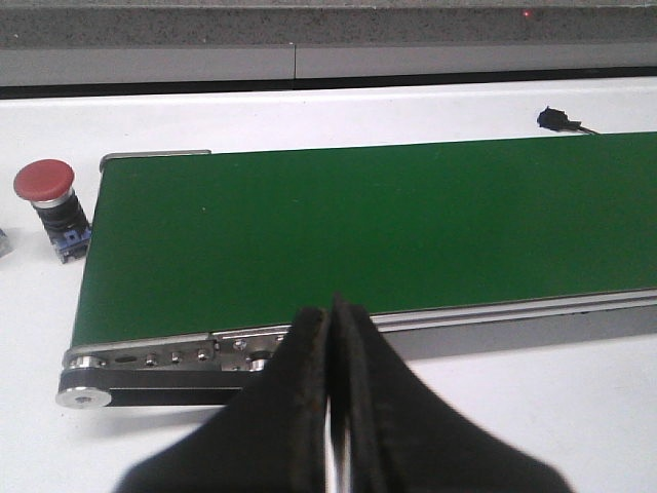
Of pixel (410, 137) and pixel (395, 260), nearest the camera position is pixel (395, 260).
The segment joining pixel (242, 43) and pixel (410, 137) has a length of 0.192 m.
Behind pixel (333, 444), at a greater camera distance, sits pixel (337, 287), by 0.208 m.
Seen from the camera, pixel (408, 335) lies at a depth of 0.329 m.
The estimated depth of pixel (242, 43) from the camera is 0.501 m.
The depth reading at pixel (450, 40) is 0.532 m.
